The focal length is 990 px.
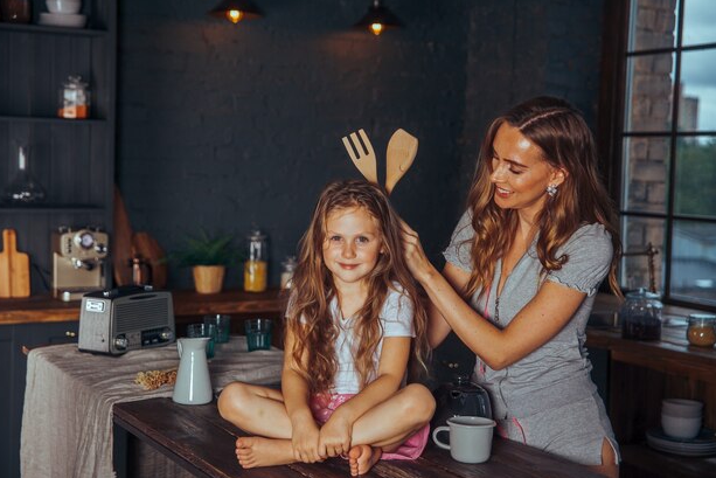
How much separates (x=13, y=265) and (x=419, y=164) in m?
2.30

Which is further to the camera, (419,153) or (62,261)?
(419,153)

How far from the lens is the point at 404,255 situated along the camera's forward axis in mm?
2244

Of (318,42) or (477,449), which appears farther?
(318,42)

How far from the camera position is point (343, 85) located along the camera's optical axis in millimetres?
5345

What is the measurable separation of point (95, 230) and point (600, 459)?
9.44 feet

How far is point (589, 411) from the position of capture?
2214mm

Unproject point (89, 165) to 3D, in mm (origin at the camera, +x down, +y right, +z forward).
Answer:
(-346, -1265, 4661)

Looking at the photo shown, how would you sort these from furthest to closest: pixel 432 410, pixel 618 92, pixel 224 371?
pixel 618 92 > pixel 224 371 > pixel 432 410

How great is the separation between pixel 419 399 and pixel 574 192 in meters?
0.60

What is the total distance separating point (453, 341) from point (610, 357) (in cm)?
95

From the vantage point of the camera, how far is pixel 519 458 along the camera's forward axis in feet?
6.77

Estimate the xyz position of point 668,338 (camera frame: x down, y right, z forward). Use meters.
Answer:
(0.40, 1.25, 4.00)

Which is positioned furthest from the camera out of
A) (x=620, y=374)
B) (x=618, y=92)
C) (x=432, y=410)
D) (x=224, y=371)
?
(x=618, y=92)

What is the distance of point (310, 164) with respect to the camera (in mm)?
5285

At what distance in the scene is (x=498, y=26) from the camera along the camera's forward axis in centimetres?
539

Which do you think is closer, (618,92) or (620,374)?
(620,374)

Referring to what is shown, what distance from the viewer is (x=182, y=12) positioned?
4878 mm

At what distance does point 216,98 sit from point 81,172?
2.60 ft

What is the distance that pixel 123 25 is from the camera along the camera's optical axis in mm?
4728

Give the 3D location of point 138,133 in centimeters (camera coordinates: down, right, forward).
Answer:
(-51, -107, 482)

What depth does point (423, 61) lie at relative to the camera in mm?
5565

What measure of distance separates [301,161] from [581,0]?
65.3 inches
